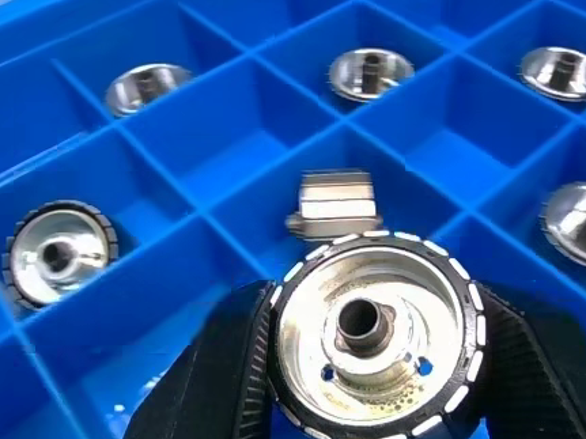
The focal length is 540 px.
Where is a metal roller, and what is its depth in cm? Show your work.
Location: (375, 344)
Edge pixels: (274, 345), (483, 354)
Size in pixels = √((483 − 274)² + (354 − 345)²) = 209 px
Physical size ≈ 3.3 cm
Distance from the camera = focal length × physical size / size in pixels = 540 × 3.3 / 209 = 8.5 cm
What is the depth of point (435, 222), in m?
0.166
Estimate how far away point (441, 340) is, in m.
0.084
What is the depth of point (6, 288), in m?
0.166
